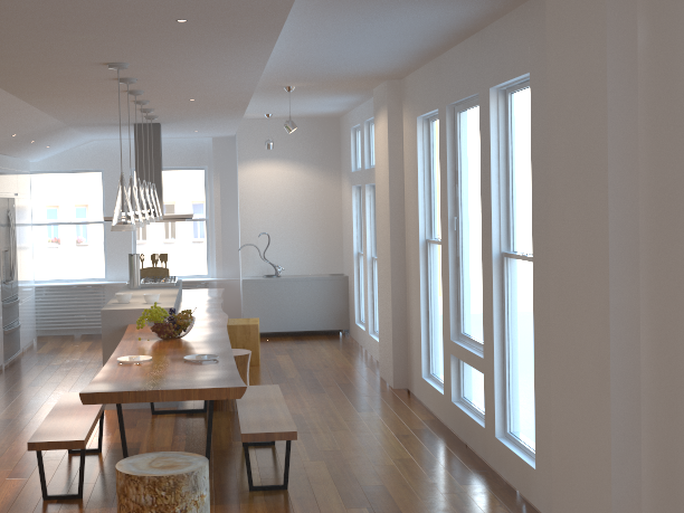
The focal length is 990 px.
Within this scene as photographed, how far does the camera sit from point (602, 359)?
164 inches

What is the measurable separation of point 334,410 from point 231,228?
5.37 m

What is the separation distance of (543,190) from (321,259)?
24.8 feet

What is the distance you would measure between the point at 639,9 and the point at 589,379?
153 centimetres

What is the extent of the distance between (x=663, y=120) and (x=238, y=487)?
3300mm

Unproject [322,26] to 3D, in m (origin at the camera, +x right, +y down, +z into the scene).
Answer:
(-0.12, -1.35, 5.82)

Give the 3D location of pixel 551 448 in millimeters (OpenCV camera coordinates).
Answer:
(1066, 983, 5184)

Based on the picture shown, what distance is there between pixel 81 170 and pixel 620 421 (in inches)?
390

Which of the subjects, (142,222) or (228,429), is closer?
(142,222)

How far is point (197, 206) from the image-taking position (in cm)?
1304

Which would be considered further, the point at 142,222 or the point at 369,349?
the point at 369,349

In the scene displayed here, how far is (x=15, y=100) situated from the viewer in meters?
7.41

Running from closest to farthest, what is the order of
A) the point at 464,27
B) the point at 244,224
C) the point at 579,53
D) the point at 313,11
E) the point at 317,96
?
1. the point at 579,53
2. the point at 313,11
3. the point at 464,27
4. the point at 317,96
5. the point at 244,224

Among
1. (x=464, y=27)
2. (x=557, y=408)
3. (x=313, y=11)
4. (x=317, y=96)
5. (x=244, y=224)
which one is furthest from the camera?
(x=244, y=224)

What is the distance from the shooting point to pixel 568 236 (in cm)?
450

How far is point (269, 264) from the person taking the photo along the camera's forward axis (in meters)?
12.5

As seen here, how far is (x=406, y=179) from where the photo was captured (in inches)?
338

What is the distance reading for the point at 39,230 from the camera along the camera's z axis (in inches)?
501

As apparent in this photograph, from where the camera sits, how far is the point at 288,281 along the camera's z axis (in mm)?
12151

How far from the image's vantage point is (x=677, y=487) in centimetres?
383

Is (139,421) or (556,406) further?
(139,421)

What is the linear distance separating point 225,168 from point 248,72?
6524mm

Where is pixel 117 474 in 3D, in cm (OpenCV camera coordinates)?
(-109, 107, 478)
